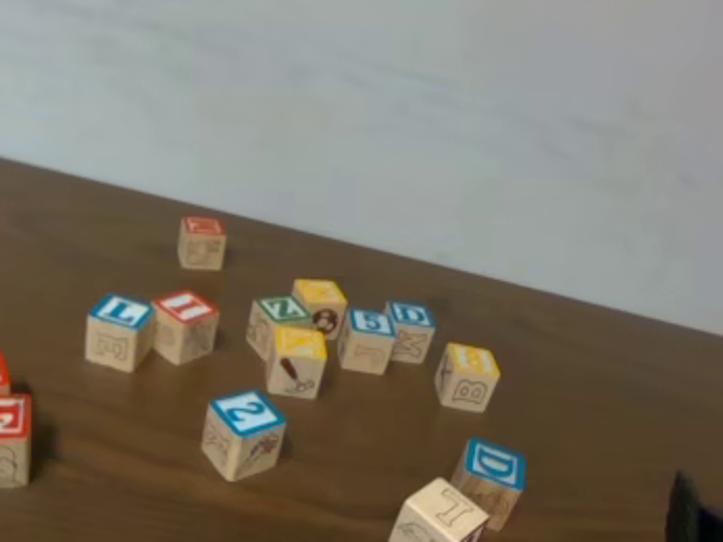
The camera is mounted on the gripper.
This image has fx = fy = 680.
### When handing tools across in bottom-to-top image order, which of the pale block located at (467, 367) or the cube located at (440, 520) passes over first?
The cube.

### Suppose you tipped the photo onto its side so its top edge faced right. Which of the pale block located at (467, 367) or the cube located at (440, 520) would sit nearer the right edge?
The pale block.

